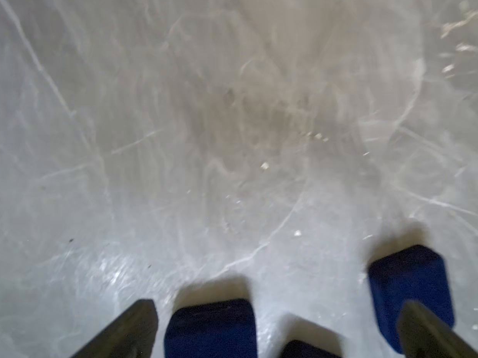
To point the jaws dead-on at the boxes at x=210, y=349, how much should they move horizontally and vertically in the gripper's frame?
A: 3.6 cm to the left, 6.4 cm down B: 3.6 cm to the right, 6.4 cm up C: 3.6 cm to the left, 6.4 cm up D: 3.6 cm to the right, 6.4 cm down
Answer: A
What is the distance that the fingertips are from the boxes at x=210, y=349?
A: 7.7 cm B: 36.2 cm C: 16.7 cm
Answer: A
